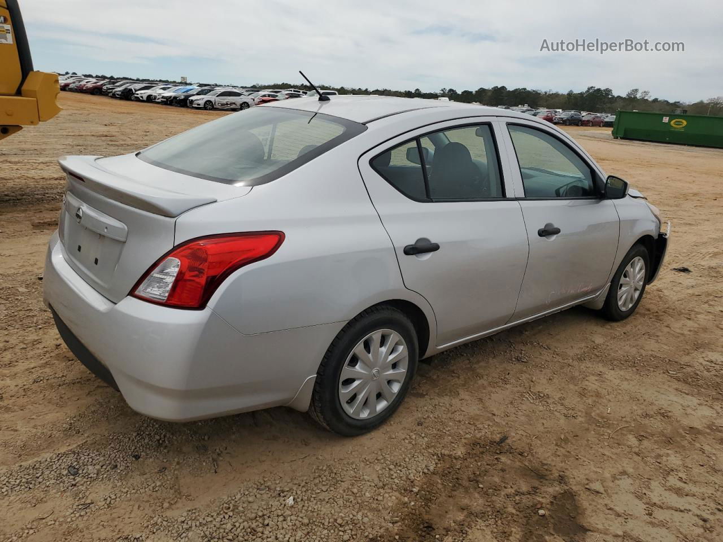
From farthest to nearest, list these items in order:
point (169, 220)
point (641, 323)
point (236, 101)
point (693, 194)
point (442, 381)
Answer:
point (236, 101)
point (693, 194)
point (641, 323)
point (442, 381)
point (169, 220)

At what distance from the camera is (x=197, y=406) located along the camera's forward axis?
2.31 metres

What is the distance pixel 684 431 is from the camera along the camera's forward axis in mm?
3262

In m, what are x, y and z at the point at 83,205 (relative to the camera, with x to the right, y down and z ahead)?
(-1.33, -0.31, 2.69)

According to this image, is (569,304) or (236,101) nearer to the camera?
(569,304)

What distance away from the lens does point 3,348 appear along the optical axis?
3578mm

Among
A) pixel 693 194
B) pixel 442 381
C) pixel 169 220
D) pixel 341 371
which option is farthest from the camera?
pixel 693 194

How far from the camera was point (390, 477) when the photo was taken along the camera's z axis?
8.82ft

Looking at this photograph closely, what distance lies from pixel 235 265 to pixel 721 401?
3.27 m

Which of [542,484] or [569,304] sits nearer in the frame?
[542,484]

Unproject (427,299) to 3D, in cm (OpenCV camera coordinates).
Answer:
(35, 15, 295)

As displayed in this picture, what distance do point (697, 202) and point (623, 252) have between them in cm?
851

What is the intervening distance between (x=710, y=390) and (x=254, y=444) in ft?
9.94

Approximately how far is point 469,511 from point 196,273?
5.22 ft

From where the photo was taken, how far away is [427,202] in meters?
3.00

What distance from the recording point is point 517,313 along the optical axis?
3631mm

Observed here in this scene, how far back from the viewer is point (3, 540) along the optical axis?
2.18 m

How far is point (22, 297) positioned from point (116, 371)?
2.57 m

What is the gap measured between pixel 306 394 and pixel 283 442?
440 millimetres

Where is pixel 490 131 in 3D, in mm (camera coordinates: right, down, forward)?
(794, -861, 3465)

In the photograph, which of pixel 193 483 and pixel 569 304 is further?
pixel 569 304

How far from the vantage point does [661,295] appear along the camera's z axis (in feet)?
18.2

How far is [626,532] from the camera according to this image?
8.06ft
